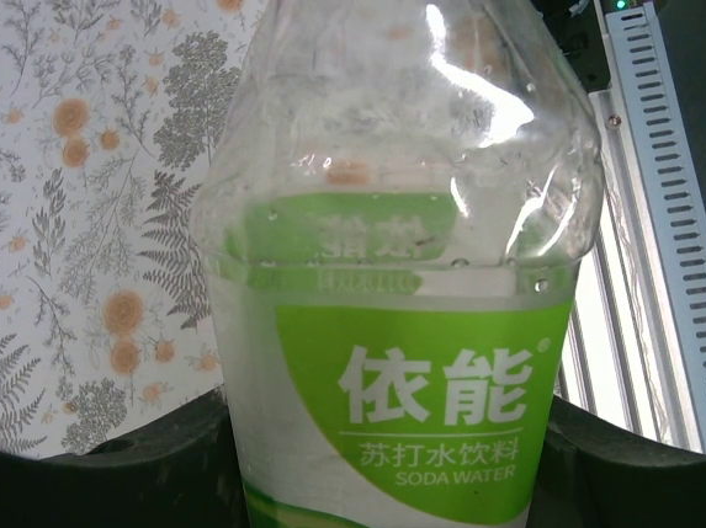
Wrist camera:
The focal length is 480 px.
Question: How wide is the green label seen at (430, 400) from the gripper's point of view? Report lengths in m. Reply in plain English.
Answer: To fit around the green label seen at (430, 400), the fingers should spread 0.034 metres.

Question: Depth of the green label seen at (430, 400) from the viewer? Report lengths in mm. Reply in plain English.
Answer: The green label seen at (430, 400) appears at a camera distance of 63 millimetres.

